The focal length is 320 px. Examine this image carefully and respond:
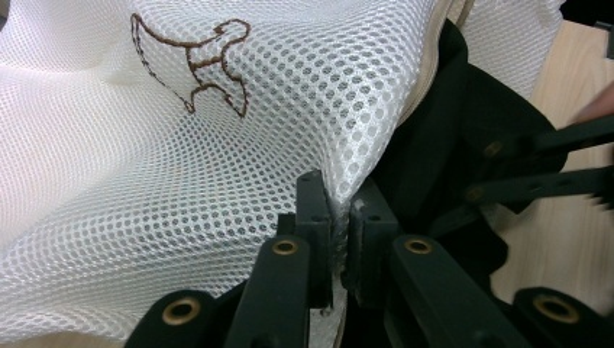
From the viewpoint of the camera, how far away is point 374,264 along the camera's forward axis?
0.256 feet

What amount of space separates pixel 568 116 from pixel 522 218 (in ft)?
0.337

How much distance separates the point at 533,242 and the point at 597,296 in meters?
0.047

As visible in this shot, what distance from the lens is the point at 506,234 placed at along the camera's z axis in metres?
0.211

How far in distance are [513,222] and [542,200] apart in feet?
0.097

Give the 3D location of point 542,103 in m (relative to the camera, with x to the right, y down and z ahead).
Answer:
(0.194, -0.058, 0.257)

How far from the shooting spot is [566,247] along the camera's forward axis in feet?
0.694

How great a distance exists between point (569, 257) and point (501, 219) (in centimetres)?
4.9

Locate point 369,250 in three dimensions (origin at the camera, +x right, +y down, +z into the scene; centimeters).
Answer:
(1.6, 1.9, 7.8)

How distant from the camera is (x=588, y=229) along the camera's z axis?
21.6 cm

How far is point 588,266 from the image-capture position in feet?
0.680

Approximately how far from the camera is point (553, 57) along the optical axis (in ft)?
0.910

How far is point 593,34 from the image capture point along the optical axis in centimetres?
28.8

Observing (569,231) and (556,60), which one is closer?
(569,231)

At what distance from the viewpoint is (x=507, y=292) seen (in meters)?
0.197

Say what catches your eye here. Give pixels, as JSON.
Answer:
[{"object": "garment", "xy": [449, 145]}]
